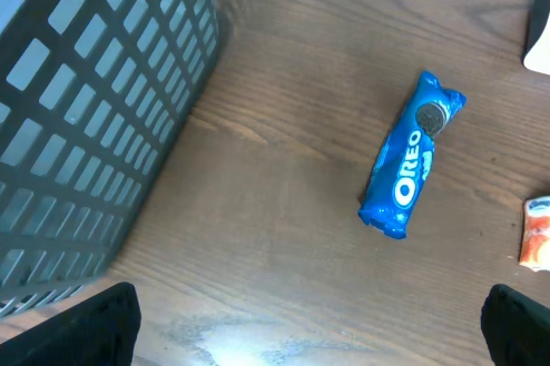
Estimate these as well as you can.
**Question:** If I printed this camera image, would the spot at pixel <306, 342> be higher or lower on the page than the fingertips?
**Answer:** In the camera image, the spot at pixel <306, 342> appears lower than the fingertips.

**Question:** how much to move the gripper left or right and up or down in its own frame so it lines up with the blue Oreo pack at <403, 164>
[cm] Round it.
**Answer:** It's 10 centimeters to the right and 9 centimeters down.

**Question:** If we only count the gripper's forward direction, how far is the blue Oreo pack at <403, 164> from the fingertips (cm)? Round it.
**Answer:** Approximately 28 centimeters.

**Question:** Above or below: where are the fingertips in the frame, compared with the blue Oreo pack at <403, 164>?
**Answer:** In the frame, the fingertips are below the blue Oreo pack at <403, 164>.

